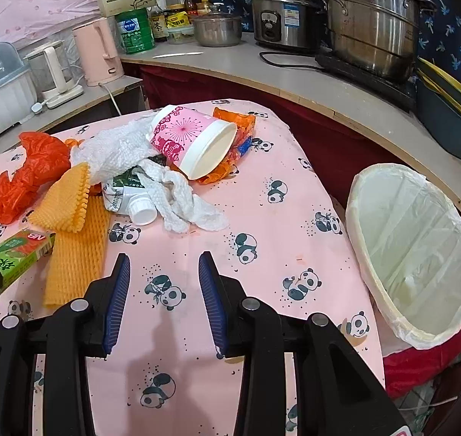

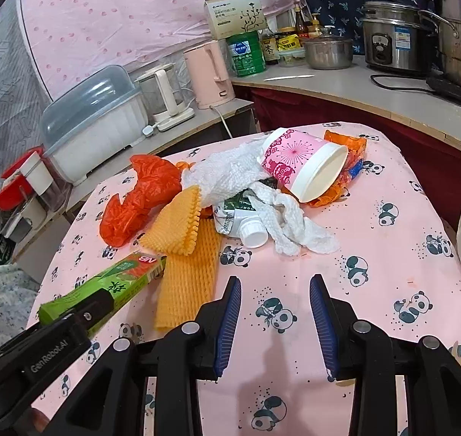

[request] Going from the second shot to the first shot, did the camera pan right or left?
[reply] right
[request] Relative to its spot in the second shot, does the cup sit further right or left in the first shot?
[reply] left
